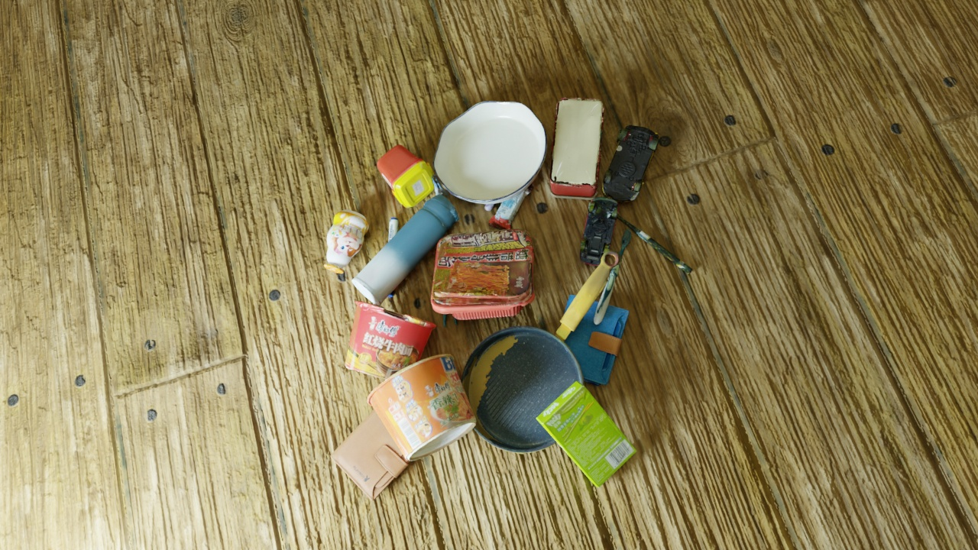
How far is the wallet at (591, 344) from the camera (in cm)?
114.7
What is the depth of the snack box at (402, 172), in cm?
124.6
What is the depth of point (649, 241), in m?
1.190
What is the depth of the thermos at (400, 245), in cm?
120.5
